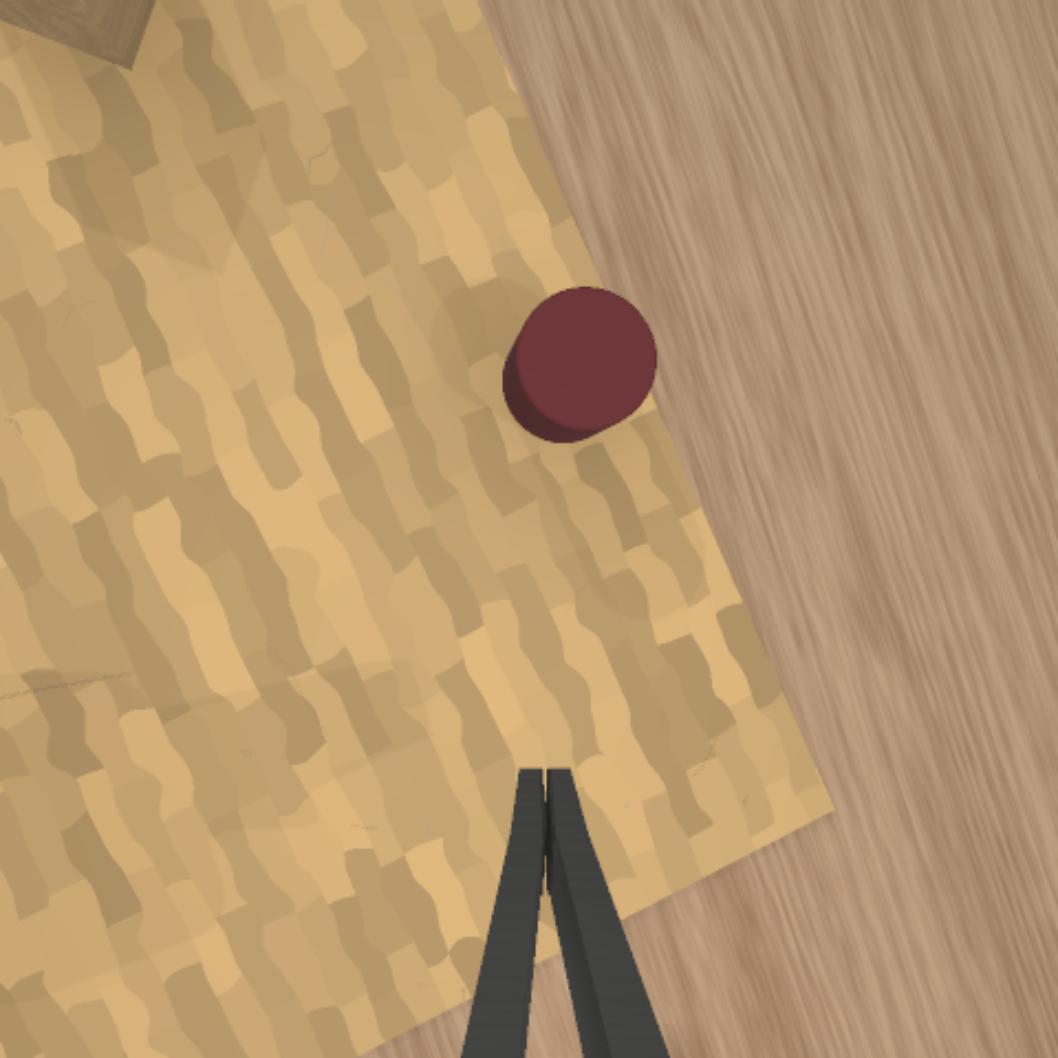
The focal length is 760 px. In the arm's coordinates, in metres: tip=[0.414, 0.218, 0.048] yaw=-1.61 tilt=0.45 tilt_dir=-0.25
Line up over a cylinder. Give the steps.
Cylinder: at (578, 364)
Where the gripper would land: (515, 739)
Gap right in the picture ≈ 0.009 m
Gap up in the picture ≈ 0.095 m
Picture right, in the arm's axes = (cos(yaw), sin(yaw)) = (cos(-1.61), sin(-1.61)) = (-0.039, -0.999)
Picture up, in the arm's axes = (-sin(yaw), cos(yaw)) = (0.999, -0.039)
Move = gap right × picture right + gap up × picture up = 0.009 × (-0.039, -0.999) + 0.095 × (0.999, -0.039) = (0.095, -0.013) m
New position = tip + move = (0.414, 0.218) + (0.095, -0.013) = (0.509, 0.205) m
Length of the move = √(0.095² + (-0.013)²) = 0.096 m
Lined up already (within 0.02 m)? 0.096 ≥ 0.02, so no
